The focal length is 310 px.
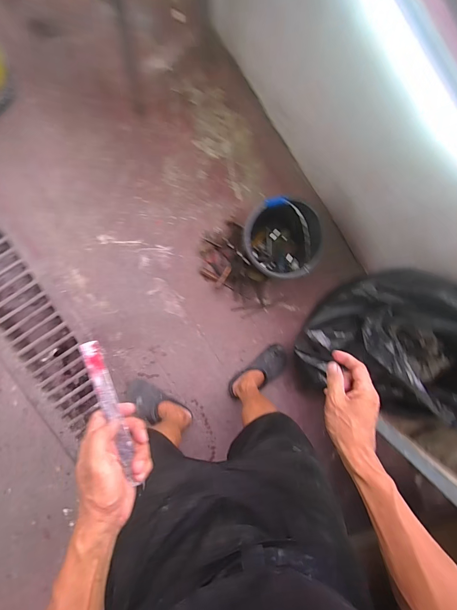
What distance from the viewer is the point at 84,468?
354 mm

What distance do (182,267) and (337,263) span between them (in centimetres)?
64.4

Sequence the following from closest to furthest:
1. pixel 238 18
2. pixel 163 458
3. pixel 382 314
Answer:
pixel 163 458 < pixel 382 314 < pixel 238 18

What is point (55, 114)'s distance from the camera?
1.188 metres

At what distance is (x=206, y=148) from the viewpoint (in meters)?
1.229

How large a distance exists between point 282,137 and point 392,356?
94.1 cm

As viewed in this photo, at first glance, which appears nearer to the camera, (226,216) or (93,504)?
(93,504)

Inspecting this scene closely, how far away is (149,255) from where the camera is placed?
1.201 metres

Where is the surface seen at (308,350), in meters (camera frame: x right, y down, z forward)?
(0.272, 0.156, 1.044)

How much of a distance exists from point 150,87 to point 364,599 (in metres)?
1.494

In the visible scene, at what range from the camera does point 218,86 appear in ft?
3.933

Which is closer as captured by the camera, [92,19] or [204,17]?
[204,17]

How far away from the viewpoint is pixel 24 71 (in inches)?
46.51

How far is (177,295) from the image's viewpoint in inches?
47.93

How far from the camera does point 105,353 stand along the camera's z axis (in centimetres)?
119.4

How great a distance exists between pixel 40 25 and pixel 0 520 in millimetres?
1967

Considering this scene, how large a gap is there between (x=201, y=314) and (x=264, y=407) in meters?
0.468

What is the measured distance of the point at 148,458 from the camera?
1.328ft

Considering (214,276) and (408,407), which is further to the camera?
(214,276)

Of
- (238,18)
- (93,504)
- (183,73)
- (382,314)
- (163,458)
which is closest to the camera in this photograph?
(93,504)

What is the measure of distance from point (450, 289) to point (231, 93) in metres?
1.060

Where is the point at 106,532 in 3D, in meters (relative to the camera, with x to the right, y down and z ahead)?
(-0.138, 0.257, 0.347)

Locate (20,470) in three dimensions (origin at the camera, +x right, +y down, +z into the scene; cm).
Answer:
(-85.0, 67.5, 125.1)
